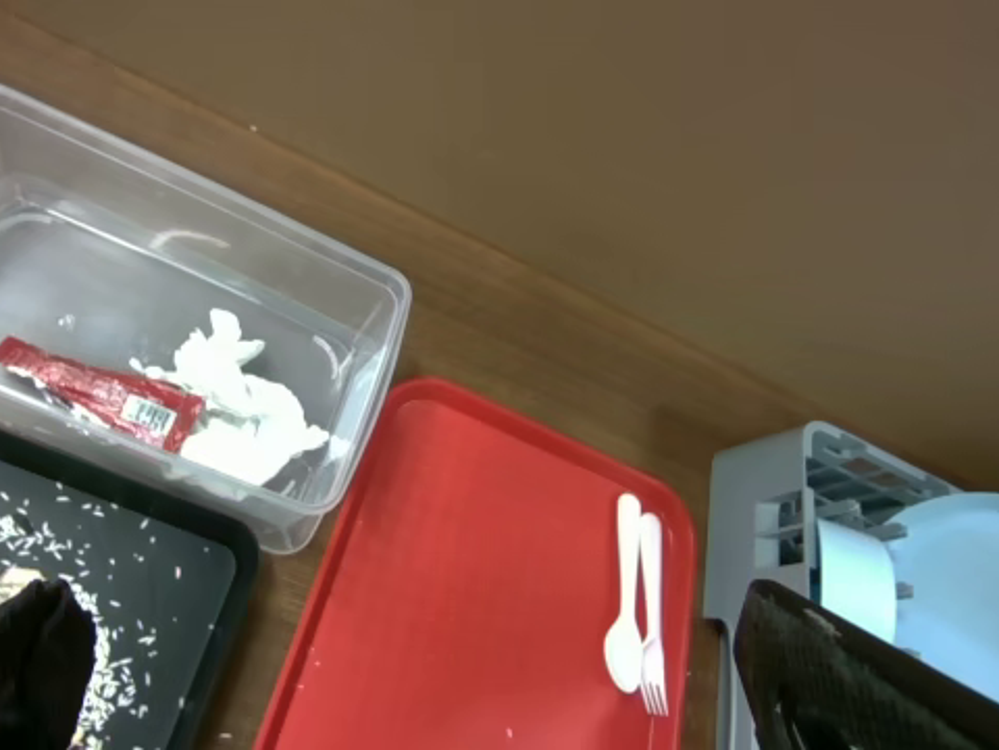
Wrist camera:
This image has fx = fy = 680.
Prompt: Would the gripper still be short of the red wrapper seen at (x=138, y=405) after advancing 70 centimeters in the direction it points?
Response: No

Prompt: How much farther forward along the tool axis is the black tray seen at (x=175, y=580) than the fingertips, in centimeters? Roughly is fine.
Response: Approximately 26 centimeters

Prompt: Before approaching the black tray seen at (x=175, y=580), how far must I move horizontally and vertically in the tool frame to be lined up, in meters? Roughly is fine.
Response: Left: 0.16 meters, down: 0.24 meters

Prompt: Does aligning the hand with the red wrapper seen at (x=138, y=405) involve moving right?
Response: No

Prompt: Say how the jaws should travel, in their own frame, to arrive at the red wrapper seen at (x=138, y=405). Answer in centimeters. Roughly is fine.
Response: Left: 18 centimeters, down: 14 centimeters, forward: 32 centimeters

